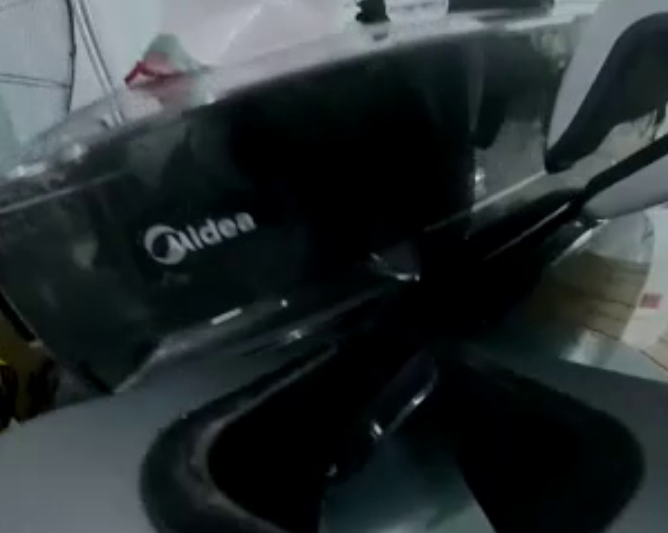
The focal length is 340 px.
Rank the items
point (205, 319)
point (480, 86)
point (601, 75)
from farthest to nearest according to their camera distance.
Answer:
point (205, 319) > point (480, 86) > point (601, 75)

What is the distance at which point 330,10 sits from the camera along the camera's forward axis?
10.66 inches

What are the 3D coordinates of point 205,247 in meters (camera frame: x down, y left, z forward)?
(-0.007, 0.057, 0.150)

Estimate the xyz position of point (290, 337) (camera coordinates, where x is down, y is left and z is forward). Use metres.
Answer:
(0.039, 0.024, 0.193)

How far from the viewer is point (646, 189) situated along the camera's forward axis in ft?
0.323

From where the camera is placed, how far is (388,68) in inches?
4.86

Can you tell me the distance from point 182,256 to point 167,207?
0.96 inches

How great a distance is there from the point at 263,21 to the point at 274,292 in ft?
0.742

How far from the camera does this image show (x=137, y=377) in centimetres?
18.5

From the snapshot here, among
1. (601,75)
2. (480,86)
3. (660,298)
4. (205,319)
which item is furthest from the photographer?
(660,298)

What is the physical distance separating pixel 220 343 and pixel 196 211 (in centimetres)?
7.8

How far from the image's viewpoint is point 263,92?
118mm

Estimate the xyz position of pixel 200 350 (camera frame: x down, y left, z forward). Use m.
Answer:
(0.047, 0.072, 0.186)

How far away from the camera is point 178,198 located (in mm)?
134

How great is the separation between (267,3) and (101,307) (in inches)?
10.10

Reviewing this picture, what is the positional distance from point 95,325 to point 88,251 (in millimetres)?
42

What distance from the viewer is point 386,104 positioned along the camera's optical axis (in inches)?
5.22

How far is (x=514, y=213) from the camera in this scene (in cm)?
19.8

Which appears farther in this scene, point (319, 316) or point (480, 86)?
point (319, 316)

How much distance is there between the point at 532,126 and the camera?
0.164 meters

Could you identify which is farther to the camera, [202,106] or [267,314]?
[267,314]

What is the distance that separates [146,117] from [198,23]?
6.50 inches
